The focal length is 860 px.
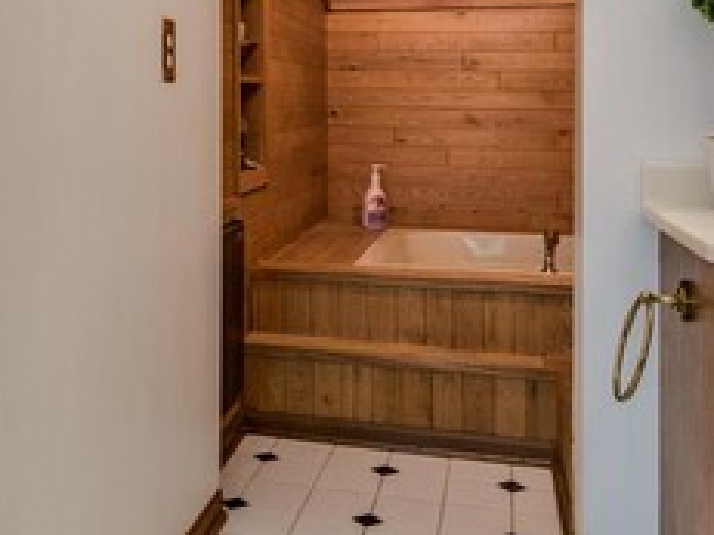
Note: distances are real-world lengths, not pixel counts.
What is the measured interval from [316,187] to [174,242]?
203 cm

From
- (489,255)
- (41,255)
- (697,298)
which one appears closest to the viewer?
(41,255)

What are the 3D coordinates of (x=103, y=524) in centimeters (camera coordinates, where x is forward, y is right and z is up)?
(164, -48, -47)

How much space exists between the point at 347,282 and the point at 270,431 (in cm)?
55

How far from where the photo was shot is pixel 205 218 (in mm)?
2239

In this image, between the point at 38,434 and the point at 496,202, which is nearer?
the point at 38,434

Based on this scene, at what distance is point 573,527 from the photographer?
2.29m

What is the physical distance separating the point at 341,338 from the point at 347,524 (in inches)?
27.9

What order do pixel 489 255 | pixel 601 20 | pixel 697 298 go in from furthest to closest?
1. pixel 489 255
2. pixel 601 20
3. pixel 697 298

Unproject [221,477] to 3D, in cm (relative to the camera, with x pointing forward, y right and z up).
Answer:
(258, -41, -59)

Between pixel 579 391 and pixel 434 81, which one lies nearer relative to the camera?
pixel 579 391

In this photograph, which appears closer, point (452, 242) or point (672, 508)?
point (672, 508)

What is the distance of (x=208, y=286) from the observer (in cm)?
231

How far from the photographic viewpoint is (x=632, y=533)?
210 cm

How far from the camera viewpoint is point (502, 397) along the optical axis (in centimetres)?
286

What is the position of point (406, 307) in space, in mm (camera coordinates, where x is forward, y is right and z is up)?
(2951, 141, -114)

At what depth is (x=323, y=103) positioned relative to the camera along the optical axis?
4.04 m

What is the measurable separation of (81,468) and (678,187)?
52.0 inches

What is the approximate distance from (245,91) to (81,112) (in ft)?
5.57

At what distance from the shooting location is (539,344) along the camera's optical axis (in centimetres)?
293

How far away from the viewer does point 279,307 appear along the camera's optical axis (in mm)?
3051

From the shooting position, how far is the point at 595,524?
2.10 m

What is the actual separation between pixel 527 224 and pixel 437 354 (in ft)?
4.43
